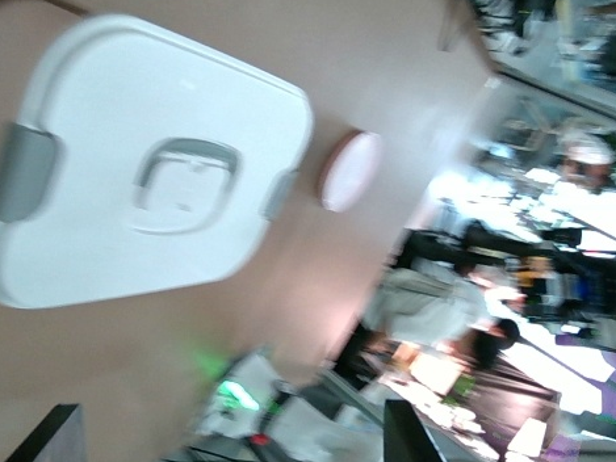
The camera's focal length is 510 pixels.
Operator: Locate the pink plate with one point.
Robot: [351, 167]
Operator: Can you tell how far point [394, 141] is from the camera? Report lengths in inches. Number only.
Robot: 49.1
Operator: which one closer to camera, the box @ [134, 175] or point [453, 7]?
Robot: box @ [134, 175]
